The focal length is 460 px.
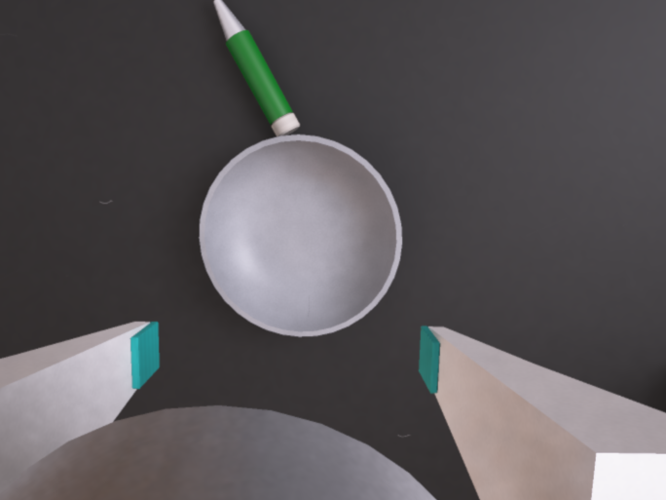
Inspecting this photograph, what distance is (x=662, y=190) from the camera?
10.48 inches

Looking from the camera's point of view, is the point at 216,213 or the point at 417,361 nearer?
the point at 216,213

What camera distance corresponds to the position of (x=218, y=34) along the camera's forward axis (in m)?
0.27

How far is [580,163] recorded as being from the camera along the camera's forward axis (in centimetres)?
26.6

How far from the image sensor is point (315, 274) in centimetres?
28.6

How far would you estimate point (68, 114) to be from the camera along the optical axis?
28.2 cm

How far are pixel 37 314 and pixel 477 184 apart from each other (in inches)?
11.83

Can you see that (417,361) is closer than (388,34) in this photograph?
No

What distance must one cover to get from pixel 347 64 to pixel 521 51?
0.10 metres

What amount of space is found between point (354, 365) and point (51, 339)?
8.23 inches

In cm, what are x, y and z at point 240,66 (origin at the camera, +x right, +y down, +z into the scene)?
(-5.1, -10.2, 25.7)

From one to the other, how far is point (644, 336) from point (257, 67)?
28.0cm

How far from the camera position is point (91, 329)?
310 mm

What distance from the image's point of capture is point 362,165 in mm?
248

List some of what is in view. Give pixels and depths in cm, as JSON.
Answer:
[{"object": "marker", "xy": [256, 71], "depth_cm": 25.5}, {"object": "bowl", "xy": [300, 235], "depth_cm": 28.2}]

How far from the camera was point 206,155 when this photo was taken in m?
0.28

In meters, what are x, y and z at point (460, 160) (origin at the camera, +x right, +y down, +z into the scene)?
(0.074, -0.052, 0.271)
